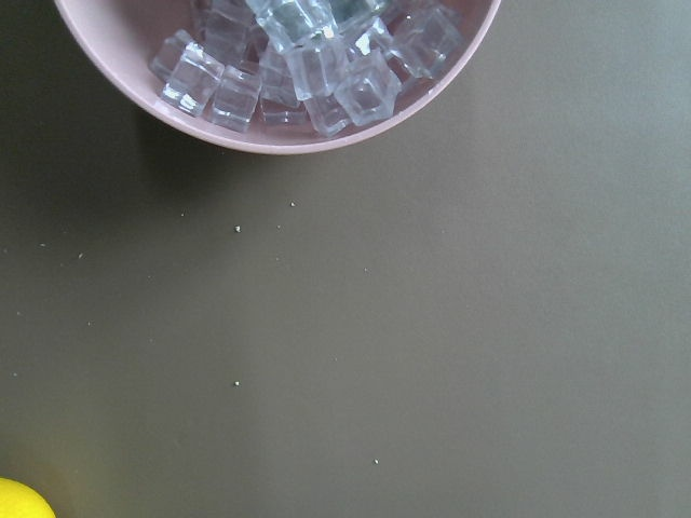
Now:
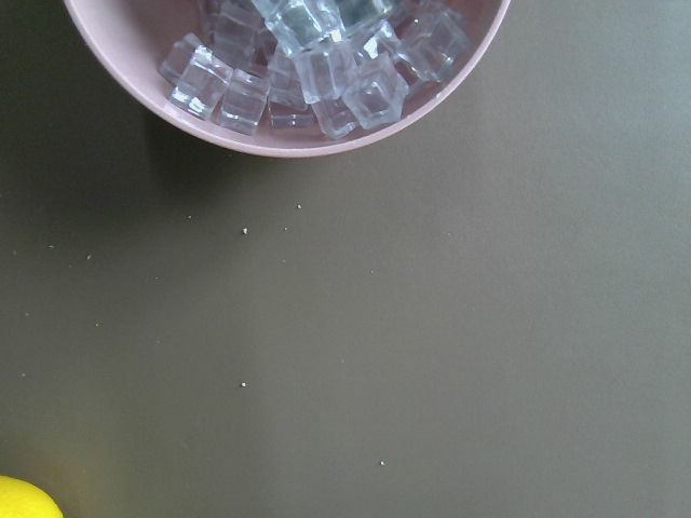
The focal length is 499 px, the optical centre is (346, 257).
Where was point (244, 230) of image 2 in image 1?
[237, 228]
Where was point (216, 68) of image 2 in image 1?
[207, 65]
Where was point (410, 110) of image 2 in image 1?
[402, 107]
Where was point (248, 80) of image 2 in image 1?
[240, 77]
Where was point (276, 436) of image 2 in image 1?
[270, 435]
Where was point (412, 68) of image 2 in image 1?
[405, 65]
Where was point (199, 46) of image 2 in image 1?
[190, 43]
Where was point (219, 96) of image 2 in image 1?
[211, 93]
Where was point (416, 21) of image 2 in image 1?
[408, 17]
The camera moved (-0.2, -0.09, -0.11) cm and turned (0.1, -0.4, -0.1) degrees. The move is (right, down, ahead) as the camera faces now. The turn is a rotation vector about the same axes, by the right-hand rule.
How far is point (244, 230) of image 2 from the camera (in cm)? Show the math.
Same point in image 1: (237, 228)
Lens distortion: small
Without the rotation = (237, 228) rotated by (-0.1, 0.4, 0.1) degrees = (241, 229)
Disparity in x = 241 - 244 = -3 px, too small to triangulate
Estimated depth: about 31.3 cm
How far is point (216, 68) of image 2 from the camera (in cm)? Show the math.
Same point in image 1: (207, 65)
Lens distortion: small
Without the rotation = (207, 65) rotated by (-0.1, 0.4, 0.1) degrees = (211, 66)
Disparity in x = 211 - 216 = -5 px, too small to triangulate
Estimated depth: about 24.3 cm
